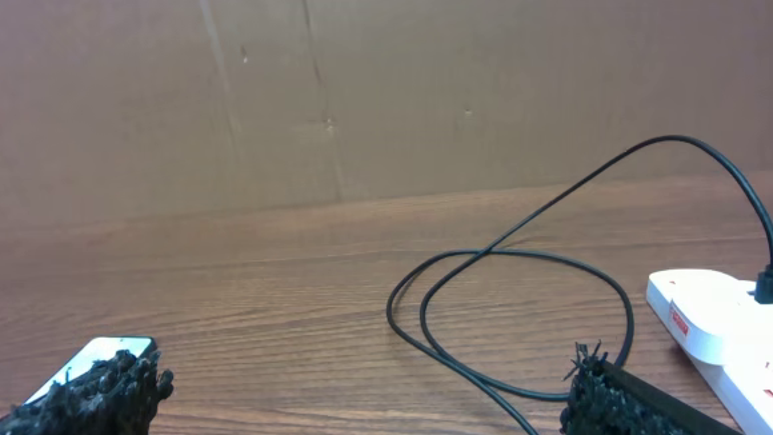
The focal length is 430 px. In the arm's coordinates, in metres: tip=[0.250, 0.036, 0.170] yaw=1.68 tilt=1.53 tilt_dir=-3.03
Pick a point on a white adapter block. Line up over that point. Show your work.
White adapter block: at (733, 332)
Going straight down, the gripper lands: below the picture
Error right in the picture ≈ 0.200 m
Error up in the picture ≈ 0.131 m
Picture right, in the arm's axes = (cos(yaw), sin(yaw)) = (cos(1.68), sin(1.68)) = (-0.109, 0.994)
Picture up, in the arm's axes = (-sin(yaw), cos(yaw)) = (-0.994, -0.109)
Move = error right · picture right + error up · picture up = 0.200 · (-0.109, 0.994) + 0.131 · (-0.994, -0.109) = (-0.152, 0.185) m
Goal = tip + move = (0.250, 0.036) + (-0.152, 0.185) = (0.098, 0.221) m
Length of the move = √((-0.152)² + 0.185²) = 0.239 m
Already lined up (within 0.02 m)? 0.239 ≥ 0.02, so no
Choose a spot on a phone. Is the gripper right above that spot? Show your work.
Phone: at (99, 350)
Going straight down, the gripper lands: below the picture
Error right in the picture ≈ -0.287 m
Error up in the picture ≈ 0.236 m
Picture right, in the arm's axes = (cos(yaw), sin(yaw)) = (cos(1.68), sin(1.68)) = (-0.109, 0.994)
Picture up, in the arm's axes = (-sin(yaw), cos(yaw)) = (-0.994, -0.109)
Move = error right · picture right + error up · picture up = -0.287 · (-0.109, 0.994) + 0.236 · (-0.994, -0.109) = (-0.203, -0.311) m
Goal = tip + move = (0.250, 0.036) + (-0.203, -0.311) = (0.047, -0.275) m
Length of the move = √((-0.203)² + (-0.311)²) = 0.371 m
Lined up (within 0.02 m)? 0.371 ≥ 0.02, so no
